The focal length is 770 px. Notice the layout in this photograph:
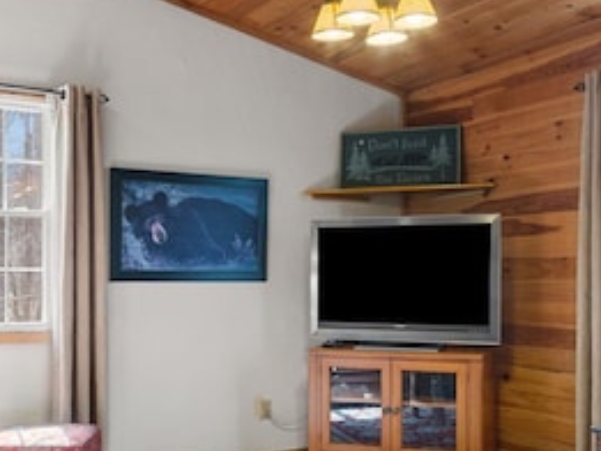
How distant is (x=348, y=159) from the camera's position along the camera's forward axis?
16.3 ft

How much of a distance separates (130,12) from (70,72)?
0.51 meters

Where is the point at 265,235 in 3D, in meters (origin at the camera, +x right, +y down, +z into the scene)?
(-0.22, 0.07, 4.75)

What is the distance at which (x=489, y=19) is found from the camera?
4.12 m

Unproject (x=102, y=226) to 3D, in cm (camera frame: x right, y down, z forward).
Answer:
(-105, 1, 407)

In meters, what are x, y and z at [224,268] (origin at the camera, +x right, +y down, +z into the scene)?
(-0.46, 0.26, 4.60)

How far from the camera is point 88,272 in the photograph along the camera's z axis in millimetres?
3997

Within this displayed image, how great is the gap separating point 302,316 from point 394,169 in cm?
108

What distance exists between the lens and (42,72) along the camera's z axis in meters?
4.17

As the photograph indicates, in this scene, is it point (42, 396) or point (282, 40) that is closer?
point (42, 396)

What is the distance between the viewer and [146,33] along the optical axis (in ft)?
14.7

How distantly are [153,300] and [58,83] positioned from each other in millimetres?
1285

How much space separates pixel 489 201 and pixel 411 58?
98 centimetres

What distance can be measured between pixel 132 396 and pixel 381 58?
2.52 m

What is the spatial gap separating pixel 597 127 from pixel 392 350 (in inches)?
60.9

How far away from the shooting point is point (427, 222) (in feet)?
14.3

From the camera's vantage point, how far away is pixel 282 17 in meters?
4.55

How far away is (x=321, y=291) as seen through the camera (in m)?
4.56

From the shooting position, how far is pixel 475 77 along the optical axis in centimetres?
471
